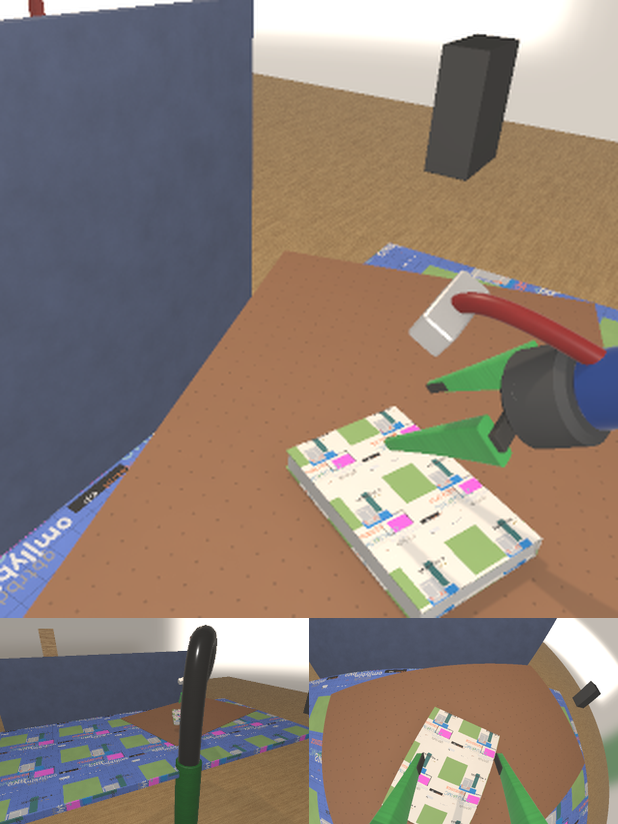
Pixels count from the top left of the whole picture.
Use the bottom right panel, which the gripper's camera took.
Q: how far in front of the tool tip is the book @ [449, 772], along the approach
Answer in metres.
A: 0.037 metres
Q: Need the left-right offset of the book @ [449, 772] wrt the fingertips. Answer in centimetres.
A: left: 1.4 centimetres
